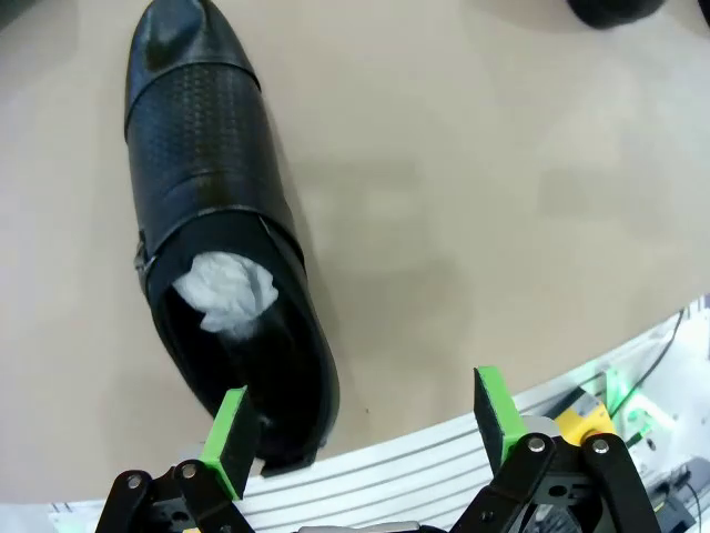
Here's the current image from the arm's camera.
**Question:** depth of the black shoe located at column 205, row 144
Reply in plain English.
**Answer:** About 16.7 cm.

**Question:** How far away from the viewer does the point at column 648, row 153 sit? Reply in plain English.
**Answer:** The camera is 26.4 cm from the point at column 648, row 153.

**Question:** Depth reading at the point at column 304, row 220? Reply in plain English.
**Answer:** The point at column 304, row 220 sits about 24.4 cm away.

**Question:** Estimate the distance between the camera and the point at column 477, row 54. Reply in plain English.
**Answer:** 23.7 cm.

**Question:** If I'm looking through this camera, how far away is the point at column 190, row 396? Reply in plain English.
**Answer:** Somewhere near 25.5 cm.

